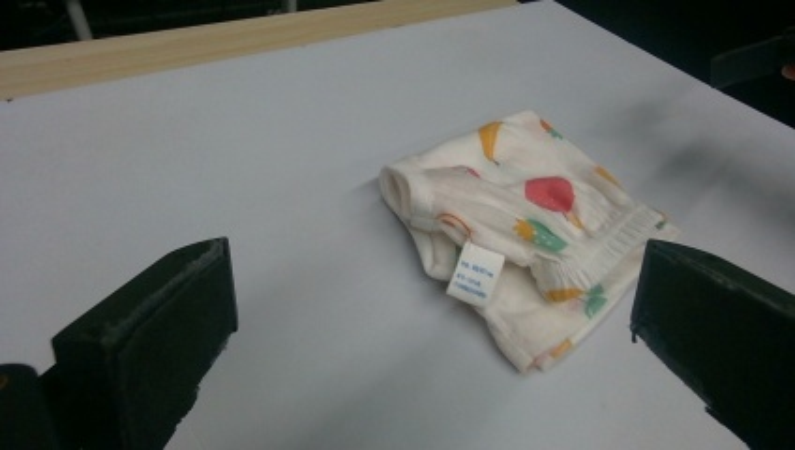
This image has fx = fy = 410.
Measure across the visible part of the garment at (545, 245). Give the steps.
Physical size ≈ 13.4 cm
Endpoints: (446, 142), (607, 310)
Apparent size = √((607 − 446)² + (310 − 142)²) = 233 px
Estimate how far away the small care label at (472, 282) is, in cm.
19.7
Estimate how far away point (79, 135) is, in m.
0.23
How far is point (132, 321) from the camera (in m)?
0.06
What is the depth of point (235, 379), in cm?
16.0
